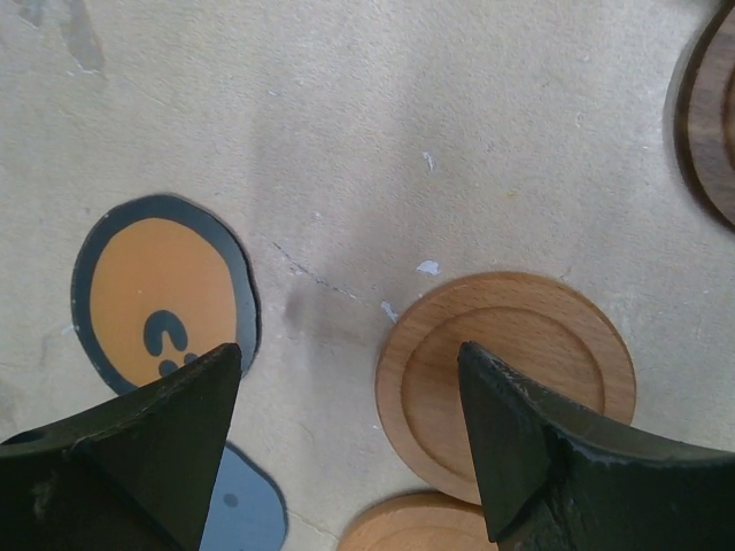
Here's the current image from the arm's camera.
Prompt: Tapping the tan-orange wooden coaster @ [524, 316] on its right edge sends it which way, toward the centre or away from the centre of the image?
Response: Toward the centre

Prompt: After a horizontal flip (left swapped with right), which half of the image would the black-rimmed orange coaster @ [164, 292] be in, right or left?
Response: Right

